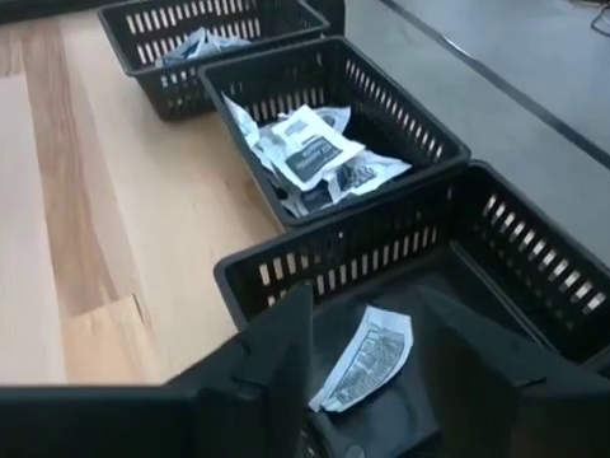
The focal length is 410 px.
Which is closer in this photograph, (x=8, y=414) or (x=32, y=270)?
(x=8, y=414)

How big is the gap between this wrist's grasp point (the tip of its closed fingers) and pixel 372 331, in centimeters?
10.7

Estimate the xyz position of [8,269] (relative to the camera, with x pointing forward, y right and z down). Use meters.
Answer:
(0.248, -0.172, 0.023)

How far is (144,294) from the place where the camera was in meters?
0.235

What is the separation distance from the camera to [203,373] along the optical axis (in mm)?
63

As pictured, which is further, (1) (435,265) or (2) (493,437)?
(1) (435,265)

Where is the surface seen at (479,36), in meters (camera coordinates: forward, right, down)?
(2.060, 0.889, -0.979)

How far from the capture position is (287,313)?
0.087 metres

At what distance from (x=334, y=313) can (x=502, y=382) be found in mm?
164

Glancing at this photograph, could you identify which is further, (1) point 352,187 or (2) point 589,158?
(2) point 589,158

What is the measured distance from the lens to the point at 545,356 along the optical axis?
6.6 cm

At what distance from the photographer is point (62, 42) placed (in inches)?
16.27

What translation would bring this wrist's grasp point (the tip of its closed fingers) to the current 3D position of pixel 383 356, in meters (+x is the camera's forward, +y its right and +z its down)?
(0.088, 0.022, 0.042)

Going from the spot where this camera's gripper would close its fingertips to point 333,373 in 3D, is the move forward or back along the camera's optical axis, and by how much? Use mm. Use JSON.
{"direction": "forward", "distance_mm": 85}

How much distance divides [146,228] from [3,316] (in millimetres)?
87

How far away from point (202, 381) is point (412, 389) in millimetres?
161

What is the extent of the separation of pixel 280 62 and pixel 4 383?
0.251 m

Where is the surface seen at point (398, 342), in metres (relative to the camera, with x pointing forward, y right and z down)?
(0.204, 0.047, 0.057)

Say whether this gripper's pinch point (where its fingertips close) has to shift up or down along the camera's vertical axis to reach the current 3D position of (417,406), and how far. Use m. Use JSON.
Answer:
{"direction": "down", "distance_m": 0.064}

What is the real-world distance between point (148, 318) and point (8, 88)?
0.909 ft

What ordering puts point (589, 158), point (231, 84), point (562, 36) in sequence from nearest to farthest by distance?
1. point (231, 84)
2. point (589, 158)
3. point (562, 36)

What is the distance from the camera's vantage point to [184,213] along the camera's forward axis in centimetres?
27.3

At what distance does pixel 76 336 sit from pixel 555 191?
1500 millimetres

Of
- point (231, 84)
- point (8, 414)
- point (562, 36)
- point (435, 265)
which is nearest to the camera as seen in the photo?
point (8, 414)

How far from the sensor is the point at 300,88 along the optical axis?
1.048ft

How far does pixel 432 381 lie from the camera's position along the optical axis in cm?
8.9

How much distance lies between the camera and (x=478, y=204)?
0.227 m
